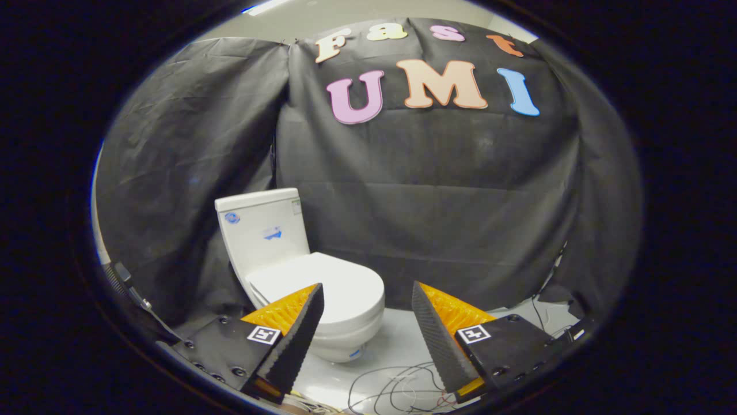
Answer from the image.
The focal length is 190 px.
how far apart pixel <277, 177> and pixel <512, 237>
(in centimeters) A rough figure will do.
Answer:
~122 centimeters
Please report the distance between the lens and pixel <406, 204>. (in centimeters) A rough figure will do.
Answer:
~79 centimeters
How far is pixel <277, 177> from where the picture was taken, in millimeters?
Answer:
~922 millimeters
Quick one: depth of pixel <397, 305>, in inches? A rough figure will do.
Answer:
~36 inches
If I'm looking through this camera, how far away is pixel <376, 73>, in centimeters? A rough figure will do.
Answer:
~62 centimeters
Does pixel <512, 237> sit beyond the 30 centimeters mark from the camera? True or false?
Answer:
True
